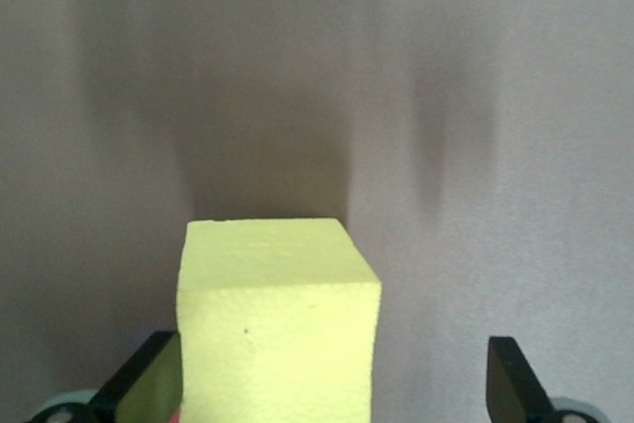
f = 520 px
How far away from the viewer does the yellow block at [278, 294] sit (inches)?
5.6 inches.
Relative to my fingertips, how far to the side is the yellow block at [278, 294] (inches)?
Approximately 0.6 inches to the left.
up or down in the cam view to aim at the yellow block at [278, 294]
It has to go up to point at the yellow block at [278, 294].
